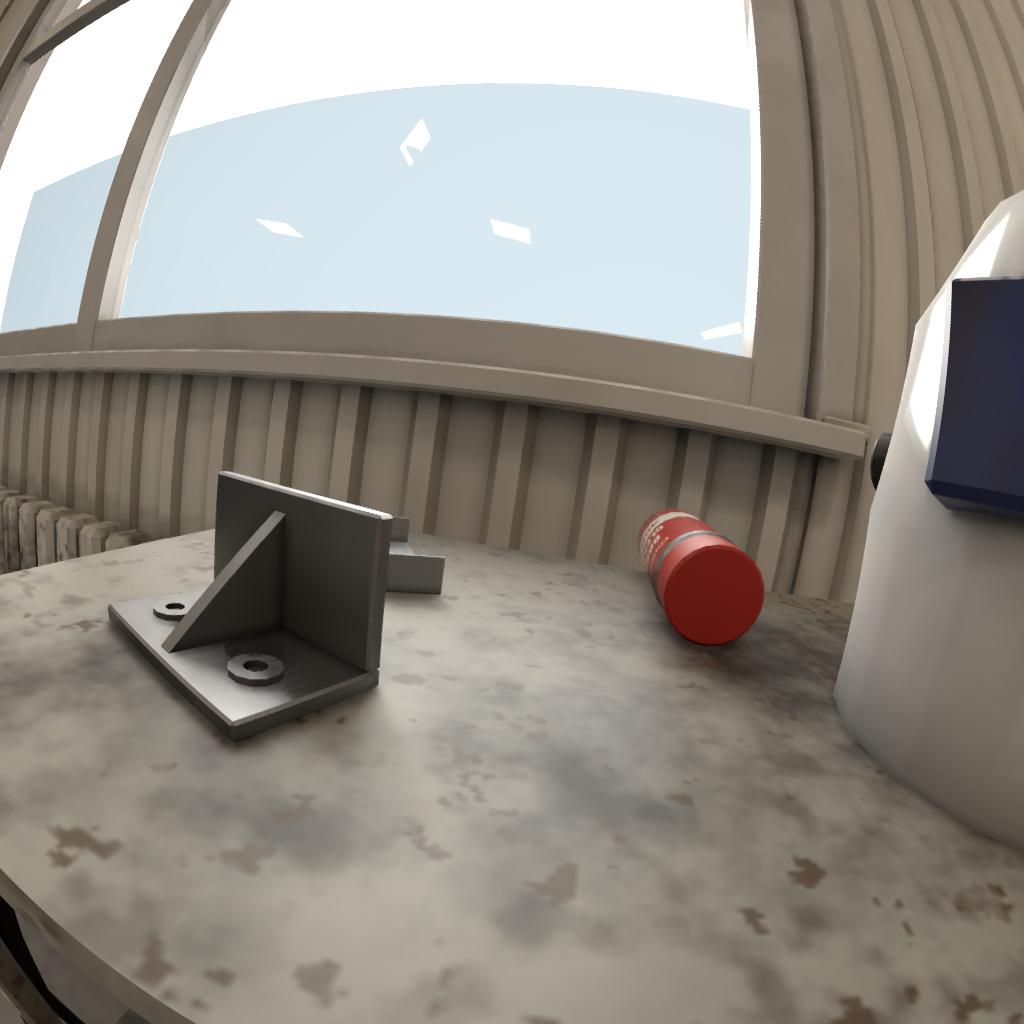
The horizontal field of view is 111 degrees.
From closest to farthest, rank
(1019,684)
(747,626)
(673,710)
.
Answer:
1. (1019,684)
2. (673,710)
3. (747,626)

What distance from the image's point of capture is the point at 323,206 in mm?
9854

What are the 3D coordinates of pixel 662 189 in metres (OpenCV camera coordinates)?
(2.939, -6.297, 8.710)

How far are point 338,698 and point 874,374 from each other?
2.375 ft

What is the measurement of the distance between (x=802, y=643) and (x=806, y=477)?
365 millimetres

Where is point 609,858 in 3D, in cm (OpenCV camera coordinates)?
(2.6, 9.2, 11.7)

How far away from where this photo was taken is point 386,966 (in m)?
0.075

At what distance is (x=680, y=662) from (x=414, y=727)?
6.24 inches

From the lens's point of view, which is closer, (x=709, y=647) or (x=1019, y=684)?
(x=1019, y=684)

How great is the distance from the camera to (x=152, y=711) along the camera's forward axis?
0.141 m

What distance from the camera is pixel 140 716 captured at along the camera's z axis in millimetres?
136

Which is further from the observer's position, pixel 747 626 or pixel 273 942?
pixel 747 626

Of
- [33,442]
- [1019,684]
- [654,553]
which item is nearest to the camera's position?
[1019,684]

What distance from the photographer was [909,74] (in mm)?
487

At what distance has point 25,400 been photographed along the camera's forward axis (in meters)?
0.823

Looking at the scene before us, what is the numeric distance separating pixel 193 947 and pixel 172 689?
0.113 m

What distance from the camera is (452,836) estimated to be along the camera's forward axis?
0.395 feet

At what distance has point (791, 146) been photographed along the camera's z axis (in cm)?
60.0

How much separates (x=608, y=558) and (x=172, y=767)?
0.587 m

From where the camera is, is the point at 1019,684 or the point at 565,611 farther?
the point at 565,611

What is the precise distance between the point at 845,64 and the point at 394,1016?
1.093 meters

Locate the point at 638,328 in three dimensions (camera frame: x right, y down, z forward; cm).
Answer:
(232.1, -336.7, 911.6)

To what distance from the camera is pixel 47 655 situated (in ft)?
0.484
